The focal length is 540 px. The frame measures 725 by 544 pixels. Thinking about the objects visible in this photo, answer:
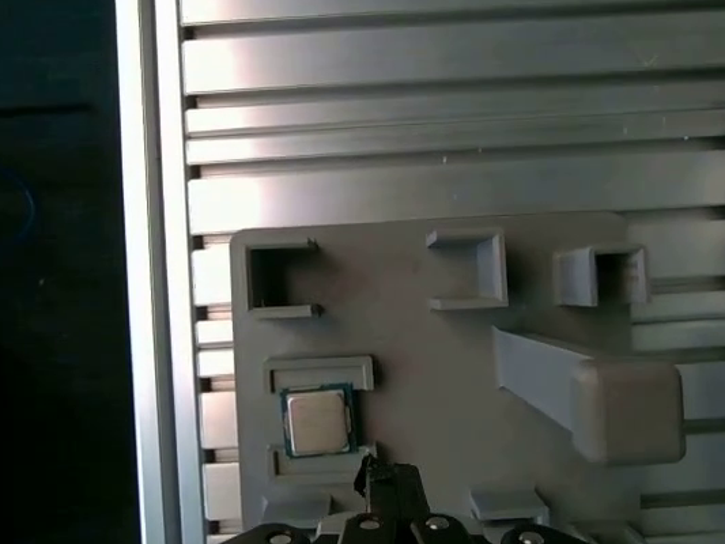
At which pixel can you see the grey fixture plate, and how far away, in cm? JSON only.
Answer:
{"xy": [430, 348], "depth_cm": 29.3}

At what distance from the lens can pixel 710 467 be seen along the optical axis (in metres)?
0.298

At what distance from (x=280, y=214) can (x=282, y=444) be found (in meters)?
0.126

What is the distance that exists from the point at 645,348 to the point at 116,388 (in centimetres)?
111.4

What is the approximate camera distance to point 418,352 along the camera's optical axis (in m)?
0.293

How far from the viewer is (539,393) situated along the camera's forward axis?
0.750 feet

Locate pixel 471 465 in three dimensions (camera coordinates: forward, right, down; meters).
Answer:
(0.292, 0.059, 0.106)

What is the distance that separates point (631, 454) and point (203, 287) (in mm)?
227

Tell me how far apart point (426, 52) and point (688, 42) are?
0.493 feet

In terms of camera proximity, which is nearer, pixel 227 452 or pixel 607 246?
pixel 607 246

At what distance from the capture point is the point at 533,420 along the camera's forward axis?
29.3cm

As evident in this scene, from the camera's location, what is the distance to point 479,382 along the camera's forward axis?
0.961ft

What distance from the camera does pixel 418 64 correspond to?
304mm

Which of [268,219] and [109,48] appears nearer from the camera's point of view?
[268,219]

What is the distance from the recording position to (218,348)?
30.1cm

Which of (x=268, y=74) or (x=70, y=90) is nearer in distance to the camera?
(x=268, y=74)

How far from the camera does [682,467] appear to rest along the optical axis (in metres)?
0.298

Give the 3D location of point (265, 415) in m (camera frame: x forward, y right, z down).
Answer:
(0.293, -0.053, 0.078)
